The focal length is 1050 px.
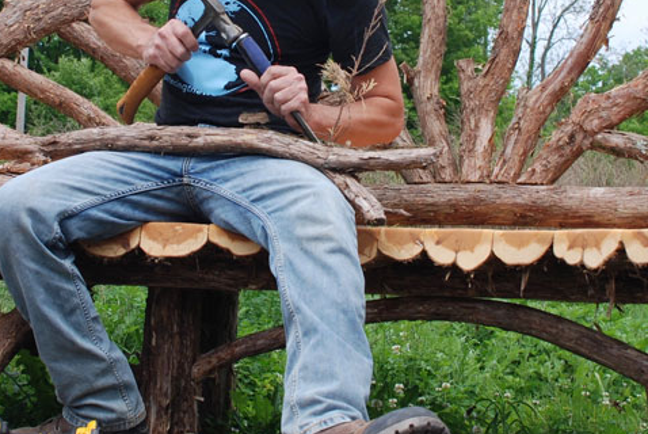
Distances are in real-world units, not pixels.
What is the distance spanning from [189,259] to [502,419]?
3.86 feet

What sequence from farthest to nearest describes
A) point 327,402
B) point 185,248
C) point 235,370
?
point 235,370
point 185,248
point 327,402

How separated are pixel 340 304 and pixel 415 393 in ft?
5.17

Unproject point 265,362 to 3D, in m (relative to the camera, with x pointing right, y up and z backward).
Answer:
(-0.24, -0.58, -4.25)

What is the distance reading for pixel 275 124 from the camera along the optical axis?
2.82m

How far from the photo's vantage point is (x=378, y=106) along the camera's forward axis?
9.64 ft

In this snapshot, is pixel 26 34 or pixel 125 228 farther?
pixel 26 34

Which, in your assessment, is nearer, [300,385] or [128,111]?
[300,385]

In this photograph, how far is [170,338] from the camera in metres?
3.00

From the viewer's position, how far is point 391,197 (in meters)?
3.60

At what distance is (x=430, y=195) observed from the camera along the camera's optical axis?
12.3 feet

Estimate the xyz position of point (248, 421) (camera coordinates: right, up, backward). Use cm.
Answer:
(-24, -66, -346)

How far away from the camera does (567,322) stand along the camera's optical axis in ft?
9.36

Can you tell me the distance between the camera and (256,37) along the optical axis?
2.86m

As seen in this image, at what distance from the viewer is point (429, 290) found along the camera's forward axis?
9.56ft

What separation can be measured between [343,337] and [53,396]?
1.57 metres

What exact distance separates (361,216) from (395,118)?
502 mm

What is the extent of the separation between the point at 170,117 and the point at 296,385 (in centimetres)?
103

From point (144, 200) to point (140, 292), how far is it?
2796 mm

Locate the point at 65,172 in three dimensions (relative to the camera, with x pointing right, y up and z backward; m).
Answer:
(-0.63, 0.11, -2.57)

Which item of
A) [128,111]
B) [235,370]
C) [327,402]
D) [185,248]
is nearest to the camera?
[327,402]

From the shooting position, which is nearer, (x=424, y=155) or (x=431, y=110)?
(x=424, y=155)

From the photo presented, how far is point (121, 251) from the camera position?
8.69 ft
